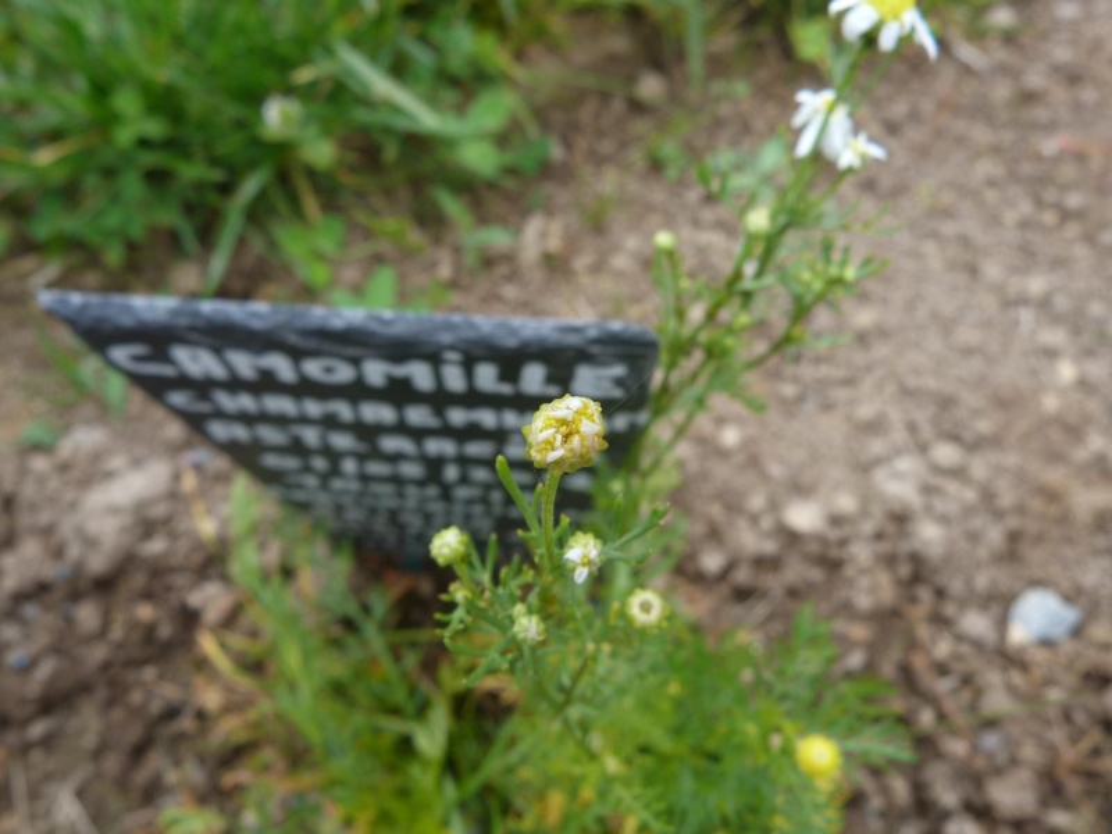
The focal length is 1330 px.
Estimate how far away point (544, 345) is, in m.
0.20
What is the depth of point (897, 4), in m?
0.18
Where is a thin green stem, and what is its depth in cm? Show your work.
Pixel: (549, 514)
Opposite edges: (549, 566), (551, 469)
Size in the image = √((551 - 549)² + (566 - 469)²) = 97 px
Actual size ≈ 1.1 cm
Depth = focal length · actual size / size in the image = 1330 · 1.1 / 97 = 15.1 cm
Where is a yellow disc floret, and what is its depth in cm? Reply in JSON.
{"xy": [566, 434], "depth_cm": 14.4}
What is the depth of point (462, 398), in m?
0.21
